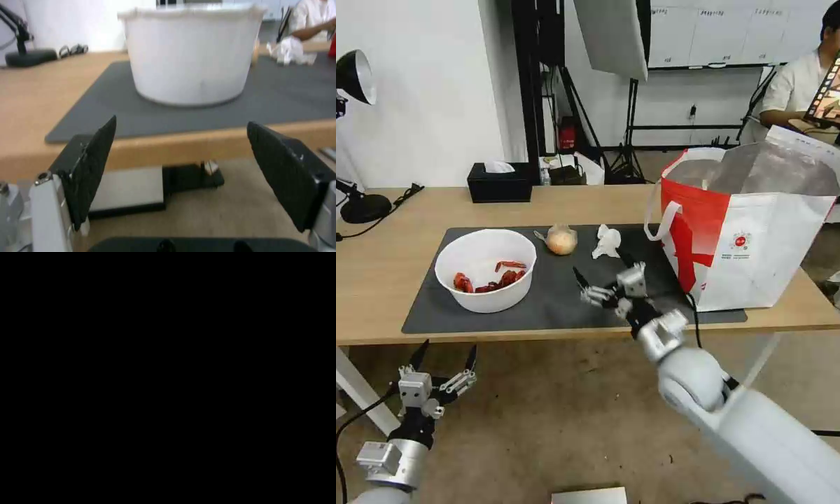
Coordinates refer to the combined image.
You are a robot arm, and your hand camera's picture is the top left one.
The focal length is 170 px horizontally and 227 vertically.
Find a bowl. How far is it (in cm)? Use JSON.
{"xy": [188, 52], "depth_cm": 20.0}
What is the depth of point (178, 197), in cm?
118.0
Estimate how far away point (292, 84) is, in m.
0.30
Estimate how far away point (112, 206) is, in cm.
106.7
